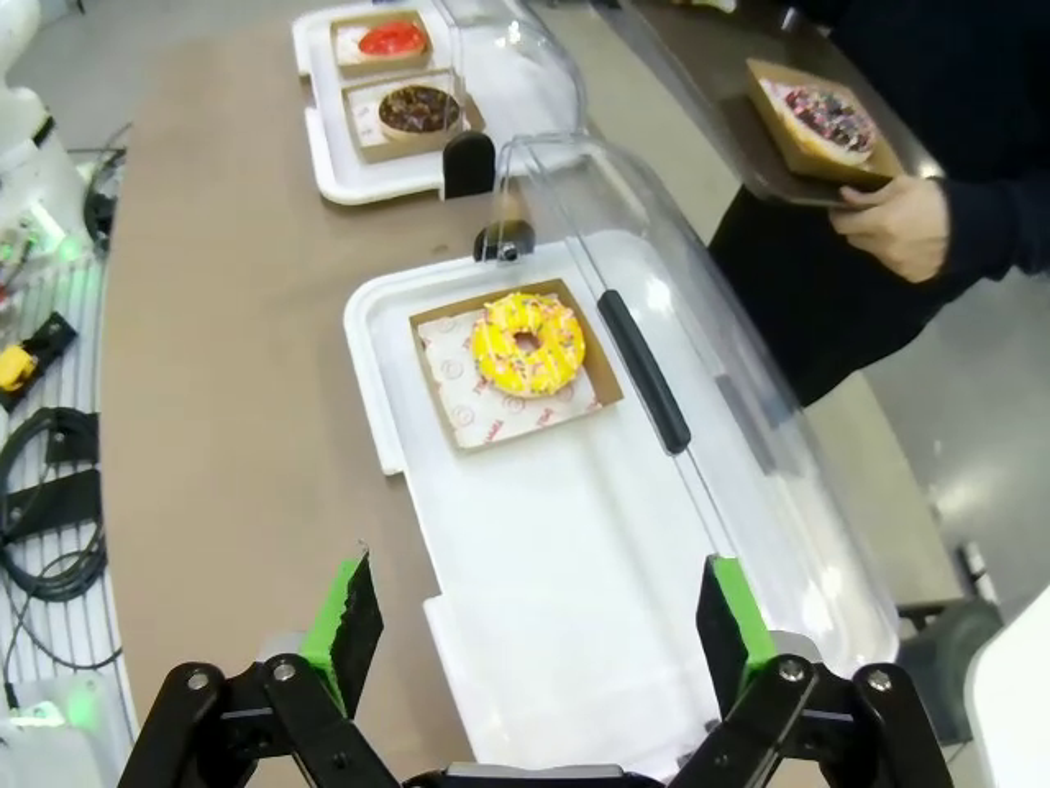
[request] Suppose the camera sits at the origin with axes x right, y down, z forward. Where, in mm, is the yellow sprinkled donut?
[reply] (-5, -29, 480)
